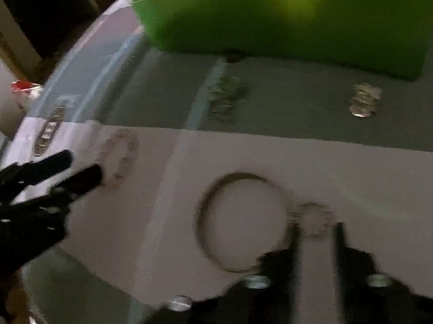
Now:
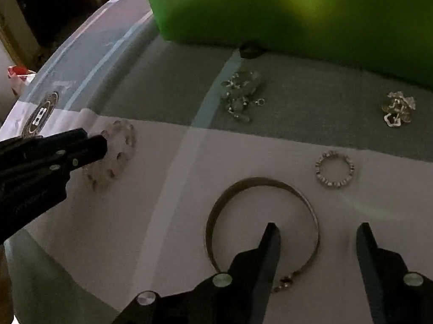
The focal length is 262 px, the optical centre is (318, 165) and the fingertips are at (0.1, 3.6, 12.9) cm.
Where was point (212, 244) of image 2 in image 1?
[203, 233]
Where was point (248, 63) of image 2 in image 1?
[232, 68]
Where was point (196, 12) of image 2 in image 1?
[181, 25]
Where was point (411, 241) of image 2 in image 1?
[378, 225]
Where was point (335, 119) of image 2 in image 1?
[309, 113]
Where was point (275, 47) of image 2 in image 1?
[256, 51]
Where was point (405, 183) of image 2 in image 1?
[373, 171]
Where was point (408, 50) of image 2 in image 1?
[373, 44]
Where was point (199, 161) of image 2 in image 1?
[190, 160]
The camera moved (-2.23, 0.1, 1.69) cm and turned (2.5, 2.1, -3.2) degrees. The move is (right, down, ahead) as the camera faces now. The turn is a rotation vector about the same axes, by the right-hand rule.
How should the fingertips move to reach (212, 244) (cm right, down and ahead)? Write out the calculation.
Match in image 1: (203, 233)
Lens distortion: too large to triangulate
Depth by eye ≈ 12.6 cm
Right of the camera ≈ -5.6 cm
Down from the camera ≈ 4.2 cm
Offset = (right, down, depth) - fingertips = (-5.6, 4.2, 12.6) - (0.1, 3.6, 12.9) = (-5.7, 0.6, -0.3) cm
Is that point where the fingertips would close? no
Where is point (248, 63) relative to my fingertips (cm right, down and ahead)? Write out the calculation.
Match in image 1: (232, 68)
Lens distortion: too large to triangulate
Depth by eye ≈ 19.5 cm
Right of the camera ≈ -5.7 cm
Down from the camera ≈ -8.2 cm
Offset = (right, down, depth) - fingertips = (-5.7, -8.2, 19.5) - (0.1, 3.6, 12.9) = (-5.8, -11.8, 6.6) cm
Is that point where the fingertips would close? no
